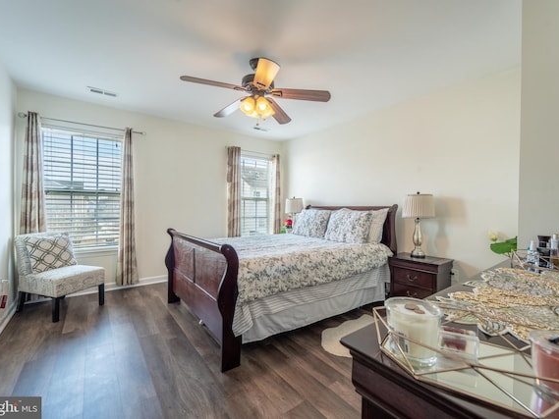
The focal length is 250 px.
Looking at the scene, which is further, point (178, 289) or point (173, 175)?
point (173, 175)

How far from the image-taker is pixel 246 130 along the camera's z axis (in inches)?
187

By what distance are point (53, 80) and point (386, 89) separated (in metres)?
3.93

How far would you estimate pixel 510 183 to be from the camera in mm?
2509

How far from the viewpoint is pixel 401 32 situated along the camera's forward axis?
2.02 metres

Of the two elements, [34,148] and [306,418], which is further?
[34,148]

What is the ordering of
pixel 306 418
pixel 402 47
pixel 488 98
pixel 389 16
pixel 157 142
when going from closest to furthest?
pixel 306 418, pixel 389 16, pixel 402 47, pixel 488 98, pixel 157 142

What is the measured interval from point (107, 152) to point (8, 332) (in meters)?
2.43

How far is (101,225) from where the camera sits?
383cm

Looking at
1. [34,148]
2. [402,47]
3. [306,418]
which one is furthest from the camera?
[34,148]

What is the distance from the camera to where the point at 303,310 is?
2.47 m

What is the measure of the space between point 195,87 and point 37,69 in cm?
159

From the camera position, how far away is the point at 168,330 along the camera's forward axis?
2554 millimetres

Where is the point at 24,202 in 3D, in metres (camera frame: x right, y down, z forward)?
(-3.13, -0.08, 3.20)

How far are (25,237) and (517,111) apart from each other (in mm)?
5467

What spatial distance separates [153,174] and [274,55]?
2778mm

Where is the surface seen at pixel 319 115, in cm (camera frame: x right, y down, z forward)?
(64, -148, 393)

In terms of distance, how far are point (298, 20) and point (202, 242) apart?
78.4 inches

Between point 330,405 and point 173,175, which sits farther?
point 173,175

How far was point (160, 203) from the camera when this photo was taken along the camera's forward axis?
4188 millimetres

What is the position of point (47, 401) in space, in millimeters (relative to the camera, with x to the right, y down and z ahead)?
(-1458, 1214, 1639)

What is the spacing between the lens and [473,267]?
2772 mm

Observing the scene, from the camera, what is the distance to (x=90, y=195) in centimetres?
375
